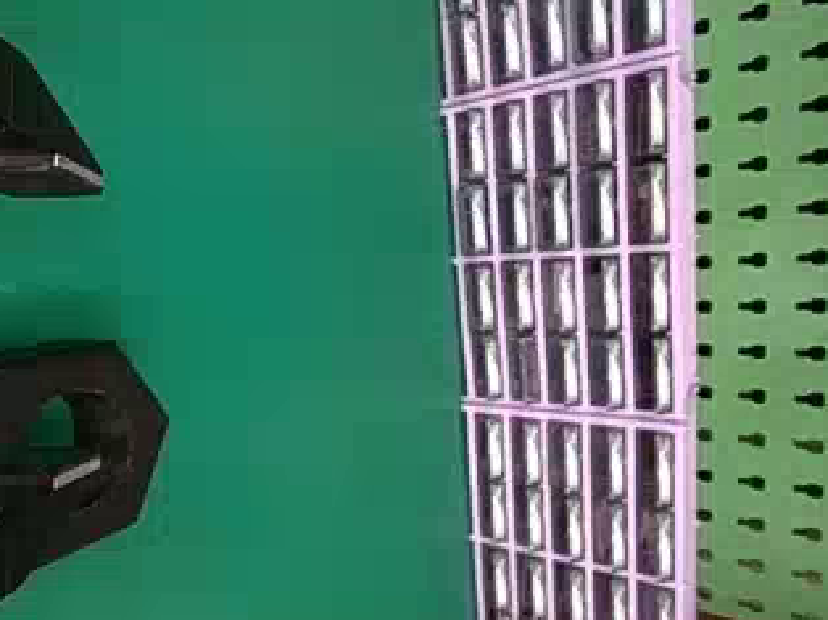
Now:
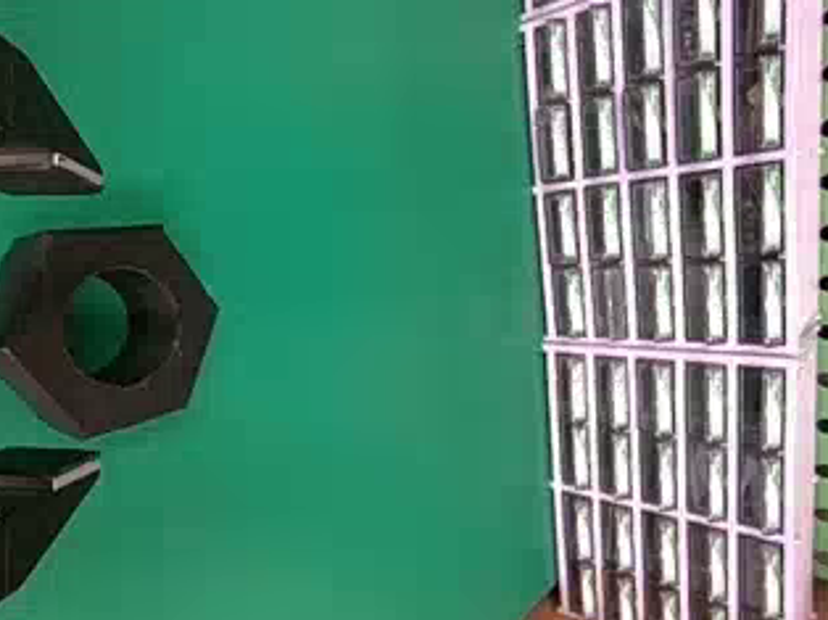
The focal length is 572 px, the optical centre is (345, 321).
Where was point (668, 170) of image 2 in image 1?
[574, 252]
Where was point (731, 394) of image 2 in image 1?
[630, 455]
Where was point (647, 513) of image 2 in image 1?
[558, 563]
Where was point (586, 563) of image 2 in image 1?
[503, 612]
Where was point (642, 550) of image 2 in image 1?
[554, 598]
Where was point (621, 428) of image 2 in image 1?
[534, 485]
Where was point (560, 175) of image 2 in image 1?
[479, 248]
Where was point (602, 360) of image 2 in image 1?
[518, 421]
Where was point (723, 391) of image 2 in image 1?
[623, 452]
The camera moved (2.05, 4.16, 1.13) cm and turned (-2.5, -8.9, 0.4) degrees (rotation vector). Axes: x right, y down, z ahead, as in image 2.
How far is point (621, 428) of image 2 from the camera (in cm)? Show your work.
Same point in image 1: (534, 485)
Lens distortion: small
Corrected for the turn = (534, 485) rotated by (2.5, 8.9, -0.4) degrees = (637, 467)
Shift in y = 467 - 428 = 39 px
Pixels from centre = 467 - 321 = 146 px
Depth = (focal length * move down - pixels from centre * move ahead) / shift = (572 * 4.16 - 146 * 1.13) / 39 = (2379.52 - 164.98) / 39 = 2214.54 / 39 = 56.8 cm
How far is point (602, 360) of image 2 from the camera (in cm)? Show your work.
Same point in image 1: (518, 421)
Lens distortion: small
Corrected for the turn = (518, 421) rotated by (2.5, 8.9, -0.4) degrees = (620, 399)
Shift in y = 399 - 360 = 39 px
Pixels from centre = 399 - 321 = 78 px
Depth = (focal length * move down - pixels from centre * move ahead) / shift = (572 * 4.16 - 78 * 1.13) / 39 = (2379.52 - 88.14) / 39 = 2291.38 / 39 = 58.8 cm
